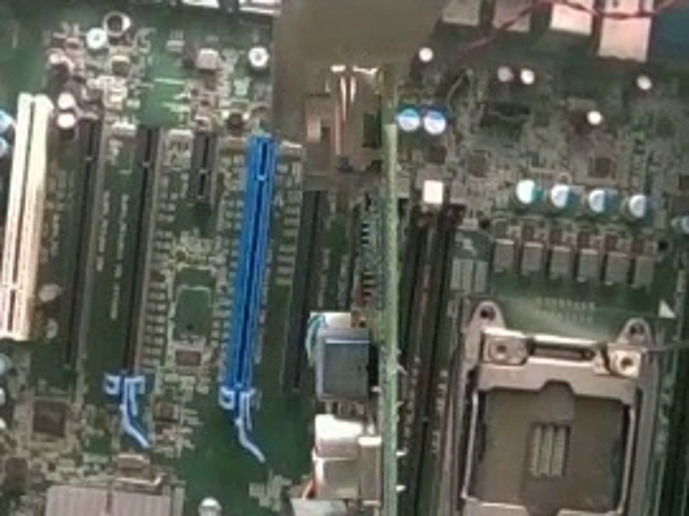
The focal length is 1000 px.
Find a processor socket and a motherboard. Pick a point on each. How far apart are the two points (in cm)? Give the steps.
Processor socket: pixel (547, 448), depth ≈ 36.7 cm
Motherboard: pixel (156, 275), depth ≈ 36.3 cm
Offset across the image ≈ 15.6 cm
Depth offset = 36.7 - 36.3 = 0.4 cm
Total distance = sqrt(offset across the image^2 + depth offset^2) = sqrt(15.6^2 + 0.4^2) = 15.6 cm
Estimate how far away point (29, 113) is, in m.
0.35
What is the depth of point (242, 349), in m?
0.36
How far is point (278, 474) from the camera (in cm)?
36.7
